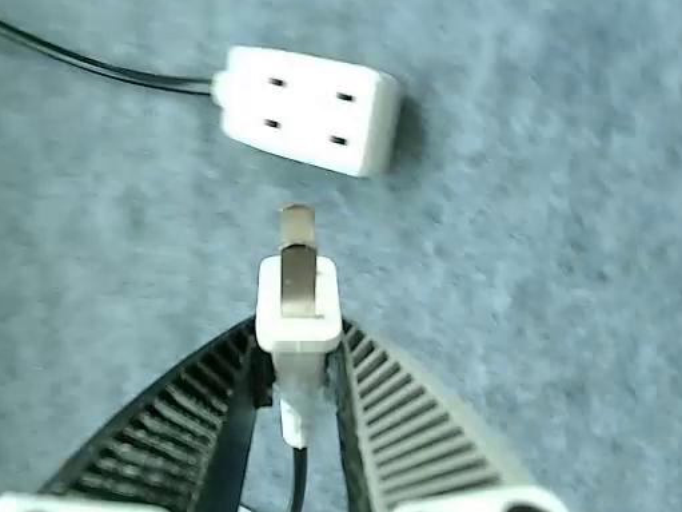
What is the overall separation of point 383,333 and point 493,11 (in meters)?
0.105

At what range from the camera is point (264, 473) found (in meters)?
0.229

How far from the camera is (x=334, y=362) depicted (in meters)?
0.116

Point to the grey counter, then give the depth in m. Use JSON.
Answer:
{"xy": [581, 272], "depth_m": 0.180}

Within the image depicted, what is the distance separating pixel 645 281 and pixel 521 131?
0.179 ft

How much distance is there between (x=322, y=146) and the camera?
0.177 meters

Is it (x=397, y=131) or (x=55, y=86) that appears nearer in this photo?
(x=397, y=131)

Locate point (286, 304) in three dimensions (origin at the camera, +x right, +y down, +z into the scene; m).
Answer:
(-0.010, 0.009, 0.113)

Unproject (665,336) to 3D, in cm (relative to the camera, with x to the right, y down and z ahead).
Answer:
(9.2, 2.3, 17.6)

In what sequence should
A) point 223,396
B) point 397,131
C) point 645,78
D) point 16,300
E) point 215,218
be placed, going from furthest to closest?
1. point 16,300
2. point 215,218
3. point 397,131
4. point 645,78
5. point 223,396

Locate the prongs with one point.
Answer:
[298, 226]

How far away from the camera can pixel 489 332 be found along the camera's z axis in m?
0.192

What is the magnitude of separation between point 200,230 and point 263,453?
0.087 metres

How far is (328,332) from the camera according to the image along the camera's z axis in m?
0.113

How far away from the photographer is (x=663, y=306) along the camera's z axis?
0.175 m

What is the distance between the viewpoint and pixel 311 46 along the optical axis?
0.633 ft

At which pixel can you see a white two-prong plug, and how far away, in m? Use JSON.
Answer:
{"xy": [298, 305], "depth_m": 0.113}

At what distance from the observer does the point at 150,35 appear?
0.212 meters

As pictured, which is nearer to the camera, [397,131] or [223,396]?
[223,396]

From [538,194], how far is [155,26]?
0.142 metres
